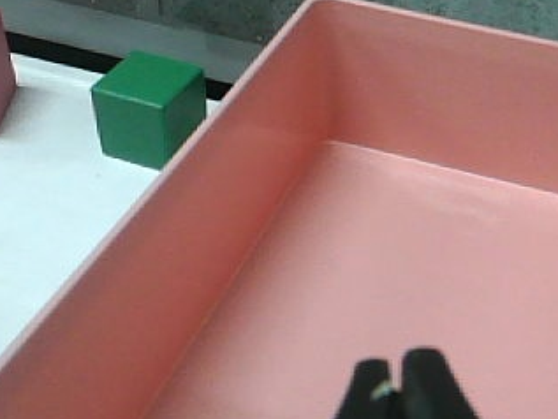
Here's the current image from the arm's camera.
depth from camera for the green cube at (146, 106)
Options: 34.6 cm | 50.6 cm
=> 50.6 cm
